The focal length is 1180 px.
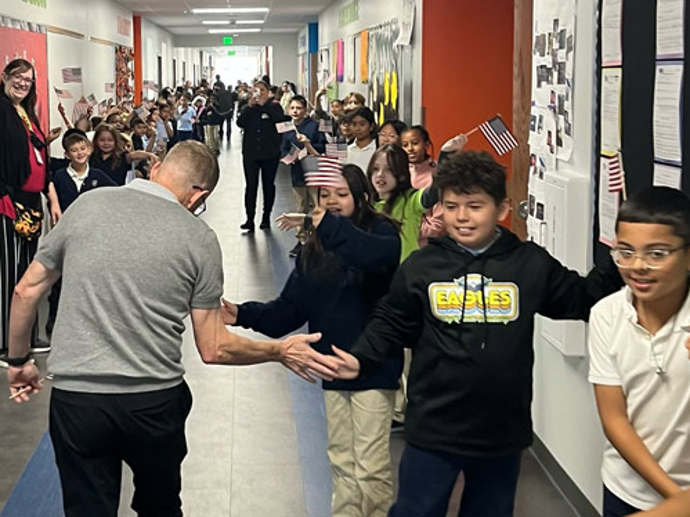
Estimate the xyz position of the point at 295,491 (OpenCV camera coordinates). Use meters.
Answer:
(-0.22, 1.04, 5.26)

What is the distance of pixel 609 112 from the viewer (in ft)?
14.3

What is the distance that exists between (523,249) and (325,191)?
3.59 feet

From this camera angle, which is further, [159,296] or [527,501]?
[527,501]

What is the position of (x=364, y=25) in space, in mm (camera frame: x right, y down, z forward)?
(251, -3018, 15314)

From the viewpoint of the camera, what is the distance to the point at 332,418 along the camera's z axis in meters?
4.25

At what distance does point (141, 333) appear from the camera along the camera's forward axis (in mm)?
3578

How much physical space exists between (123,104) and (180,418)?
11530 millimetres

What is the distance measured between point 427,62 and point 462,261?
22.0ft

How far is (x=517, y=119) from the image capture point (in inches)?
244

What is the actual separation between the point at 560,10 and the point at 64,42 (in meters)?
8.90

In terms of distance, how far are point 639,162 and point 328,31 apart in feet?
65.4

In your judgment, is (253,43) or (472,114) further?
(253,43)

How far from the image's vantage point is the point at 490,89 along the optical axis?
9.91 metres

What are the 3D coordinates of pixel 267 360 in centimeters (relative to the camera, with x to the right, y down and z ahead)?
(-26, 34, 397)

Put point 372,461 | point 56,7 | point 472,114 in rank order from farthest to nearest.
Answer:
point 56,7
point 472,114
point 372,461

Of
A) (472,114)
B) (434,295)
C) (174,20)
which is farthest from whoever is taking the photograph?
(174,20)

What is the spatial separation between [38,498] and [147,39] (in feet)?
75.2

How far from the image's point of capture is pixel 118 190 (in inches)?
146

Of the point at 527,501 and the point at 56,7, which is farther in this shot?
the point at 56,7

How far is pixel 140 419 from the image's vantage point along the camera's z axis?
3.63 meters

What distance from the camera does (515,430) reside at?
130 inches

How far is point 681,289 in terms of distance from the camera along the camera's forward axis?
286 centimetres
